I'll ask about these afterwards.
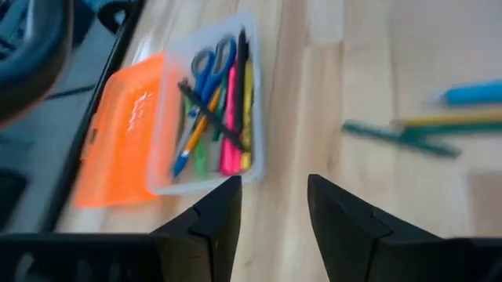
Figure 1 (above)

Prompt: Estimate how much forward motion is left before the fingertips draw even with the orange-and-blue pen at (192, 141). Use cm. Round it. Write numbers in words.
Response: Seventeen centimetres.

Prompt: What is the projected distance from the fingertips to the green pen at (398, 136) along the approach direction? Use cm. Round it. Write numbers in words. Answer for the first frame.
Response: Ten centimetres.

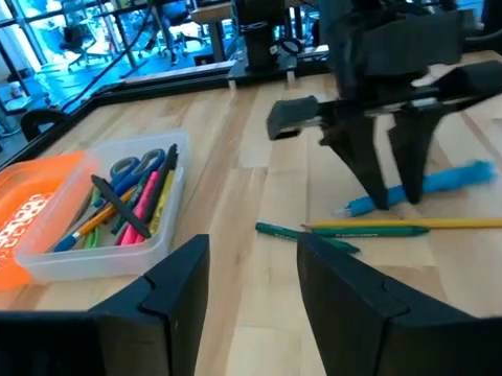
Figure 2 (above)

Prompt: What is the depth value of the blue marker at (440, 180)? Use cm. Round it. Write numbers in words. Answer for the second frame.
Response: Thirty centimetres.

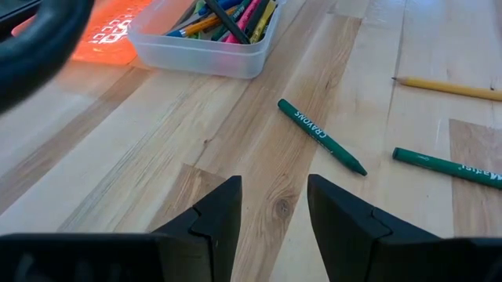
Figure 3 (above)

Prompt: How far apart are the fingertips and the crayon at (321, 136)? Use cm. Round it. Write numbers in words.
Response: Nine centimetres.

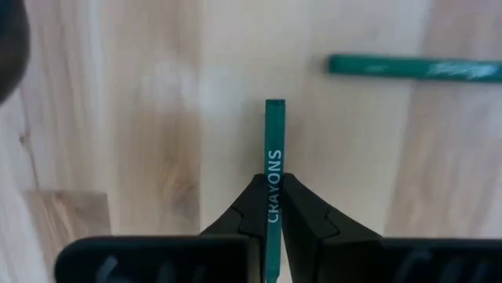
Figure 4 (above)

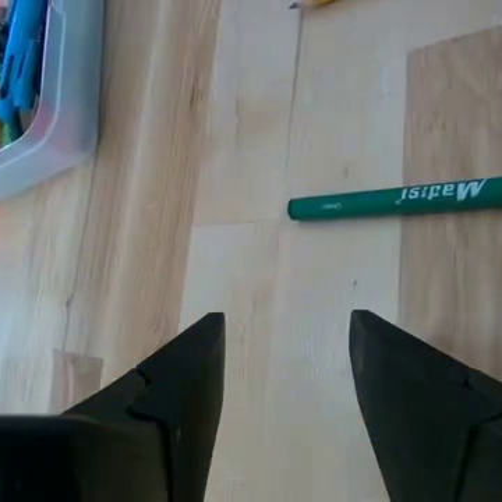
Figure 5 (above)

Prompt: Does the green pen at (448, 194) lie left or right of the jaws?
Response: Right.

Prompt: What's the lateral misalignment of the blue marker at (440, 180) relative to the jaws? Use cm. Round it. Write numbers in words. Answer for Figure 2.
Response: Right: eighteen centimetres.

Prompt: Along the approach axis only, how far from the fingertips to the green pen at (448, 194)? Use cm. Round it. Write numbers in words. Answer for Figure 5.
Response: Three centimetres.

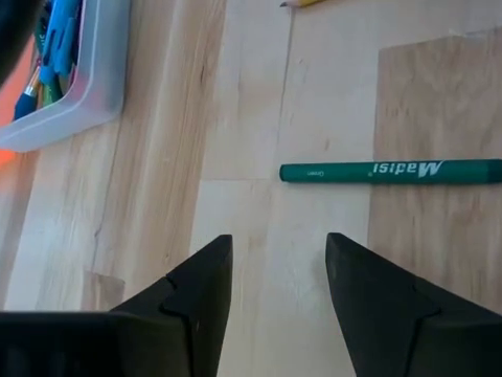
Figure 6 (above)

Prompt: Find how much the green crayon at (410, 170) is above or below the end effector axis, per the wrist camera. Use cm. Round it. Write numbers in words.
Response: Up: two centimetres.

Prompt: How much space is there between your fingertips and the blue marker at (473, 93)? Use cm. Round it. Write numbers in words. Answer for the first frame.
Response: Nineteen centimetres.

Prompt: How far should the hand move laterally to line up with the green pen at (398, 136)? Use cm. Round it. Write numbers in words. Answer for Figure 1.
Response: Right: eleven centimetres.

